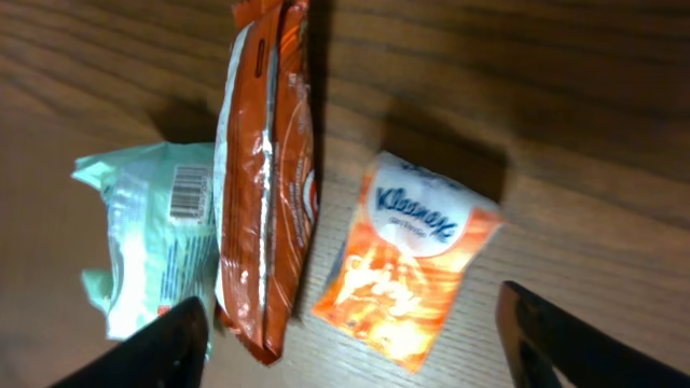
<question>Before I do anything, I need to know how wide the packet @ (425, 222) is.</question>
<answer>approx. 0.043 m</answer>
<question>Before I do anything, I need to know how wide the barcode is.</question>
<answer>approx. 0.015 m</answer>
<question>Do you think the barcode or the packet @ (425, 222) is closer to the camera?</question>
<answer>the packet</answer>
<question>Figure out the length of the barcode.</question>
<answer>approx. 0.024 m</answer>
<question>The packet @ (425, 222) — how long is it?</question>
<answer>approx. 0.072 m</answer>
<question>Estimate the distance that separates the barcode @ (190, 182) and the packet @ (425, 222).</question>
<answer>approx. 0.102 m</answer>
